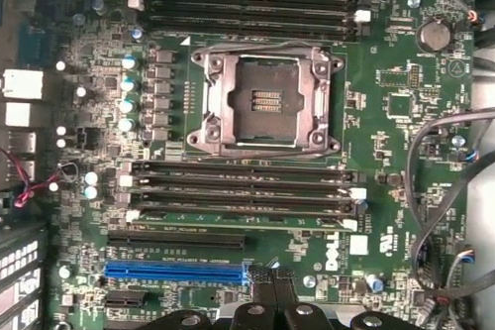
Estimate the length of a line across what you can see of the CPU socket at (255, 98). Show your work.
Physical size ~ 8.3 cm
Edges: (203, 98), (327, 100)
Size in the image = sqrt((327 - 203)**2 + (100 - 98)**2) = 124 px
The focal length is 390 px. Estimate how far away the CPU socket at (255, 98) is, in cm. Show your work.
Depth = focal length * physical size / size in the image = 390 * 8.3 / 124 = 26.1 cm
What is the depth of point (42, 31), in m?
0.262
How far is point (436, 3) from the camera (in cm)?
27.2
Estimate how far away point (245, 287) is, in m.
0.265
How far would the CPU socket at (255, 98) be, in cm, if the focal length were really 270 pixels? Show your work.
Depth = focal length * physical size / size in the image = 270 * 8.3 / 124 = 18.1 cm
